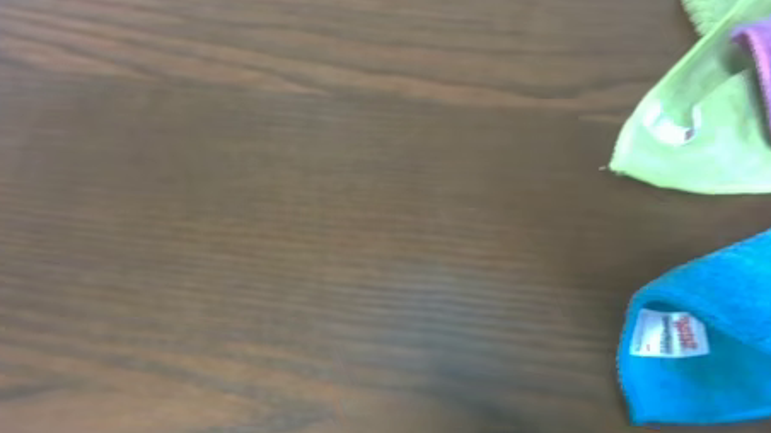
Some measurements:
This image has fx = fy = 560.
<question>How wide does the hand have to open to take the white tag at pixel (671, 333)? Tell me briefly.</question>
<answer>About 0.019 m.</answer>
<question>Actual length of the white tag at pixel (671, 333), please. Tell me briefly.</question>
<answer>I'd guess 0.029 m.</answer>
